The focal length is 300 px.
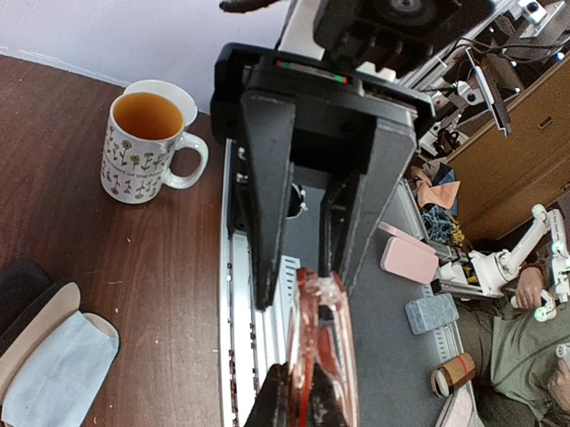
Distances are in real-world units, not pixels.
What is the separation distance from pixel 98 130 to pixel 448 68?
2.141 ft

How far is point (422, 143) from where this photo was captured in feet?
3.762

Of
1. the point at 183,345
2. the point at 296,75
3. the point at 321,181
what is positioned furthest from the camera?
the point at 183,345

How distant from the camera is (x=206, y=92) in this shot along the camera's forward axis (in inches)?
21.42

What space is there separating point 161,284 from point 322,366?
0.964ft

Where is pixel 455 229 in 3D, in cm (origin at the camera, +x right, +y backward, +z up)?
(64.2, -106.6, -2.8)

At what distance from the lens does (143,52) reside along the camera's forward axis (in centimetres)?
45.1

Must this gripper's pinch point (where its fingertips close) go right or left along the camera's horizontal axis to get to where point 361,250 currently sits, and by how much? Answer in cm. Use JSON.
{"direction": "right", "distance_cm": 2.4}

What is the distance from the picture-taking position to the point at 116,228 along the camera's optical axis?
12.72 inches

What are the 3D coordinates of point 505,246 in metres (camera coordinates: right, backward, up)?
(1.995, -2.326, -0.225)

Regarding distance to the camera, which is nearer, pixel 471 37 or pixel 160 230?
pixel 160 230

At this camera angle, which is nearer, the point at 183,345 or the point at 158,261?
the point at 183,345

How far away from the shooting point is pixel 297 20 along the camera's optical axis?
0.100 meters

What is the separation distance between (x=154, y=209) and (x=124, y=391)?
230mm

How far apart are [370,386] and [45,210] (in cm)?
50.5

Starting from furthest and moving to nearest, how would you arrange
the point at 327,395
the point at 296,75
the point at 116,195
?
the point at 116,195 > the point at 296,75 > the point at 327,395

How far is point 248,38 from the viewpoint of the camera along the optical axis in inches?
18.62

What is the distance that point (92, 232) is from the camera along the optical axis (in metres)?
0.300

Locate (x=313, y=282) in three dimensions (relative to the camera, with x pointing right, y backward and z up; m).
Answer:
(0.006, -0.089, -0.018)

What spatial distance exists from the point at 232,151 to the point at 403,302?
42.9 centimetres

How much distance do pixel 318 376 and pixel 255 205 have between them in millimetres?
60

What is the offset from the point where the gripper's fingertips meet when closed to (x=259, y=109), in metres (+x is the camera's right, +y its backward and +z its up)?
(-0.013, -0.009, 0.093)

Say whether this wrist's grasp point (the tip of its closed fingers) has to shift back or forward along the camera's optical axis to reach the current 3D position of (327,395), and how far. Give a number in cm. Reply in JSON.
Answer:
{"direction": "back", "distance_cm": 2.3}

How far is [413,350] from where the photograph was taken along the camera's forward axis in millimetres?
495

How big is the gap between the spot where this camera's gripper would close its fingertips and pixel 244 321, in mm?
281

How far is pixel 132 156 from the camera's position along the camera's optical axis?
0.280 m

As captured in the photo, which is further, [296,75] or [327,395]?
[296,75]
